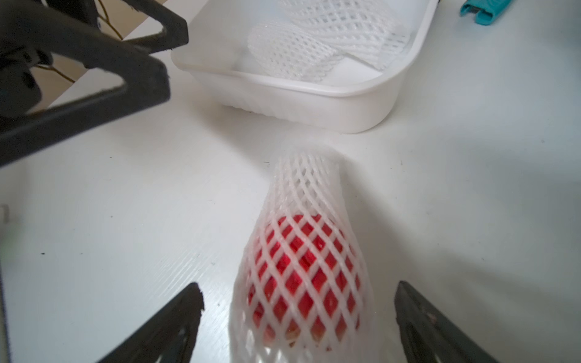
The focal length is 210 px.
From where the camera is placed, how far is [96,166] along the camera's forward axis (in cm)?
28.2

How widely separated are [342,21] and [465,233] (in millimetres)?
201

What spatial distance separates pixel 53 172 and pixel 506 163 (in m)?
0.526

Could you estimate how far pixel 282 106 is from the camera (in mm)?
197

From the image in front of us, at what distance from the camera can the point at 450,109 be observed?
17.2cm

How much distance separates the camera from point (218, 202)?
0.668ft

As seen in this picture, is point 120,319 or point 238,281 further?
point 120,319

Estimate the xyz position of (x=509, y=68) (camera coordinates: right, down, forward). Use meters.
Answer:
(0.189, -0.091, 0.171)

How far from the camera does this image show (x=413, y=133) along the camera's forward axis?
17.3 cm

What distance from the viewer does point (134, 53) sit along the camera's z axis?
80mm

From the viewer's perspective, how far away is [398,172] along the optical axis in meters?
0.165

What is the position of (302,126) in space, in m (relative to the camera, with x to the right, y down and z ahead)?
(0.012, -0.052, 0.207)

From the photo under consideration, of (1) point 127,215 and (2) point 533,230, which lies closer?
(2) point 533,230

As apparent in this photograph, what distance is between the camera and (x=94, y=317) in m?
0.194

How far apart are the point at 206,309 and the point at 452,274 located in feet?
0.597

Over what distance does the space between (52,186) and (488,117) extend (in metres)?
0.509

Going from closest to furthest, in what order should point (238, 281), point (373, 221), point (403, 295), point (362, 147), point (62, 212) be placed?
point (403, 295), point (238, 281), point (373, 221), point (362, 147), point (62, 212)

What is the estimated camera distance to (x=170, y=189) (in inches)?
8.95

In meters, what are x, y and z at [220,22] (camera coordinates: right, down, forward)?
(-0.088, -0.189, 0.259)

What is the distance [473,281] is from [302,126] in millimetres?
171

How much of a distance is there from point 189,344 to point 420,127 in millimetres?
206

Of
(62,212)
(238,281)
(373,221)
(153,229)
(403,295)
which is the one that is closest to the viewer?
(403,295)
